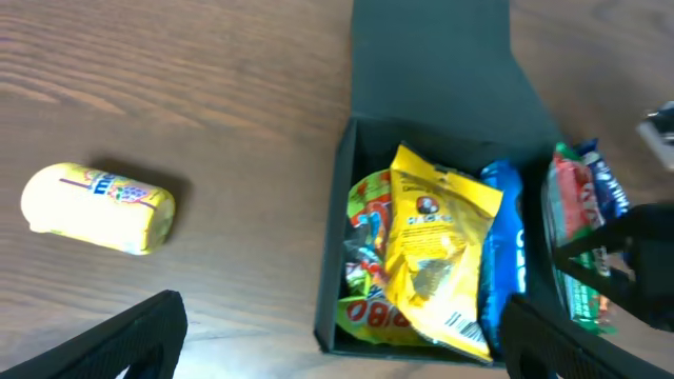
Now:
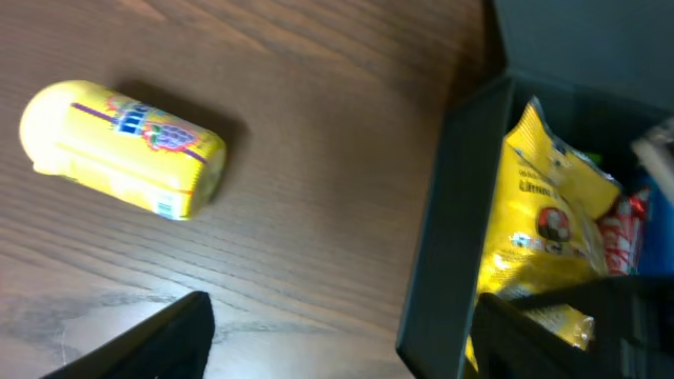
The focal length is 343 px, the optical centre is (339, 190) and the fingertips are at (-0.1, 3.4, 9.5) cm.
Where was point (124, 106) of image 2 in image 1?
[97, 177]
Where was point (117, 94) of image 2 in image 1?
[91, 169]
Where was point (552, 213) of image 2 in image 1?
[425, 199]
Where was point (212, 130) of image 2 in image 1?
[162, 187]
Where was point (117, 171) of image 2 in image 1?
[92, 222]
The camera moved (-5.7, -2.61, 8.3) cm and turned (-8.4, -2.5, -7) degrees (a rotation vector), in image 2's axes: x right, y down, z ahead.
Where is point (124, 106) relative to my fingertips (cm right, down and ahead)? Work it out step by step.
Same point in image 1: (97, 177)
Lens distortion: small
With the camera's turn undone = (97, 177) rotated by (8.4, 2.5, 7) degrees = (120, 99)
Parallax in y = 99 - 106 = -7 px, too small to triangulate
Depth ≈ 18.5 cm
Right of the camera = (x - centre x) * depth / focal length = (124 - 339) * 18.5 / 343 = -11.6 cm
Down from the camera = (y - centre y) * depth / focal length = (106 - 190) * 18.5 / 343 = -4.5 cm
Offset = (right, down, depth) - fingertips = (-11.6, -4.5, 18.5) - (-0.1, 3.4, 9.5) = (-11.5, -7.9, 9.0) cm
Between the fingers? no
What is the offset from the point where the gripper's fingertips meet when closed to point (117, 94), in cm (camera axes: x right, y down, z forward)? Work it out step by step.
Same point in image 1: (91, 169)
Lens distortion: small
With the camera's turn undone = (91, 169) rotated by (8.4, 2.5, 7) degrees = (114, 90)
Parallax in y = 90 - 94 = -4 px, too small to triangulate
Depth ≈ 19.2 cm
Right of the camera ≈ -12.6 cm
Down from the camera ≈ -5.5 cm
Offset = (right, down, depth) - fingertips = (-12.6, -5.5, 19.2) - (-0.1, 3.4, 9.5) = (-12.5, -8.9, 9.7) cm
Between the fingers? no
